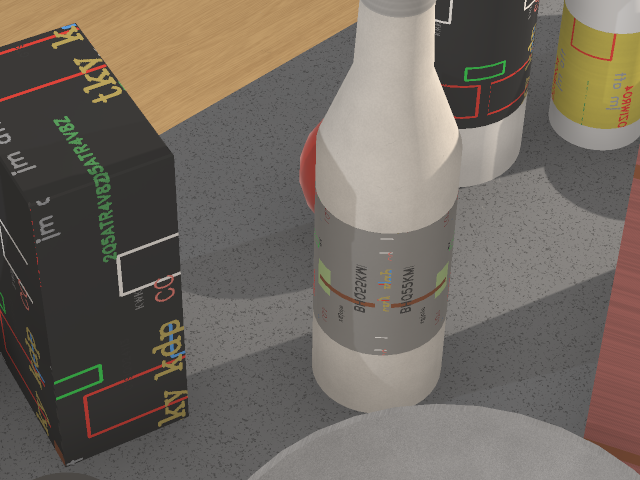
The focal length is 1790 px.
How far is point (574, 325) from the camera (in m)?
0.850
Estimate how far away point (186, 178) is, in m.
0.917
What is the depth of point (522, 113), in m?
0.911
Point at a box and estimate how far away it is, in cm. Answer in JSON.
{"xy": [87, 250], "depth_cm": 70.3}
